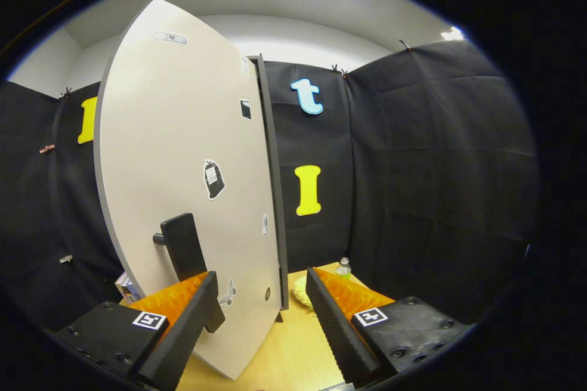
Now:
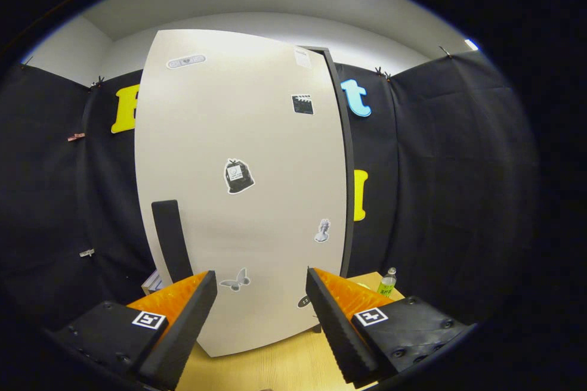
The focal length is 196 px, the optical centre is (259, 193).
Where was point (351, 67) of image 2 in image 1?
[306, 66]
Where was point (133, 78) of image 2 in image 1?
[96, 88]
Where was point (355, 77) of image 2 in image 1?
[308, 76]
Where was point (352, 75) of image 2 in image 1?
[306, 74]
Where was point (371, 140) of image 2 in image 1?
[324, 137]
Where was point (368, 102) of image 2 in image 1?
[320, 100]
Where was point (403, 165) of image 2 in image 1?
[357, 159]
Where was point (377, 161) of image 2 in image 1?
[331, 156]
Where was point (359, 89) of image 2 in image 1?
[312, 88]
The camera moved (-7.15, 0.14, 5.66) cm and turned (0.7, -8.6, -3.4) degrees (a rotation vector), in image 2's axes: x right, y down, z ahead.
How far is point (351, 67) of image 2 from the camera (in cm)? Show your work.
Same point in image 1: (306, 66)
Lens distortion: too large to triangulate
Estimated depth ≈ 79.3 cm
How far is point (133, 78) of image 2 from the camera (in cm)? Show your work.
Same point in image 1: (96, 88)
Lens distortion: too large to triangulate
Estimated depth ≈ 67.6 cm
